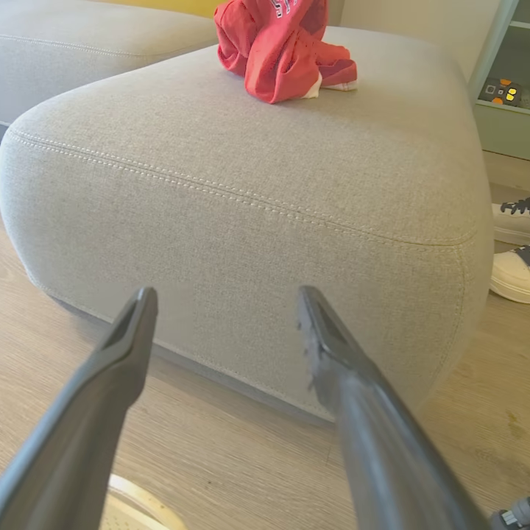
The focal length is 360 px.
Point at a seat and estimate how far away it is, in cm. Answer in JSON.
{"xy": [247, 169], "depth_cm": 31.6}
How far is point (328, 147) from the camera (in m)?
0.33
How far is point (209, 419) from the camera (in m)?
0.49
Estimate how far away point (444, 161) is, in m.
0.34
